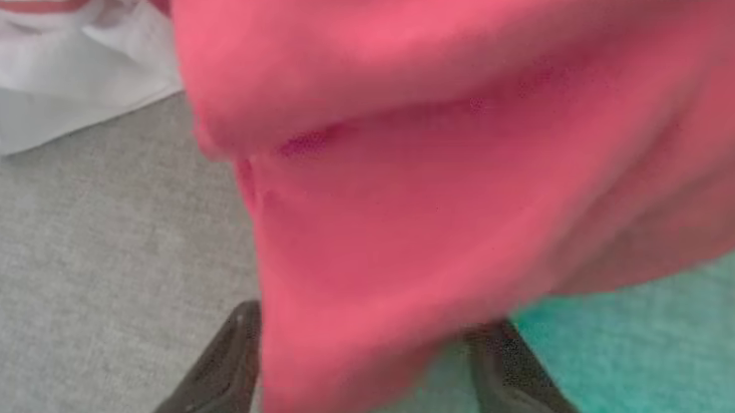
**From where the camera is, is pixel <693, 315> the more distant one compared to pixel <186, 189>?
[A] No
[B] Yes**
A

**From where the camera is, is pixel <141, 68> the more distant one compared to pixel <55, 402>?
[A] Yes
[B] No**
A

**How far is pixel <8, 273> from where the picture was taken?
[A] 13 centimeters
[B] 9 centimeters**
A

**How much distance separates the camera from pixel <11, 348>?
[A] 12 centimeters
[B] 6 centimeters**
A

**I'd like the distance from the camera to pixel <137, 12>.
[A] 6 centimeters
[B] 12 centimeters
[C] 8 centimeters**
B

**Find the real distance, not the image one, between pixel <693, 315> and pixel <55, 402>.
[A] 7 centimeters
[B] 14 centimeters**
B

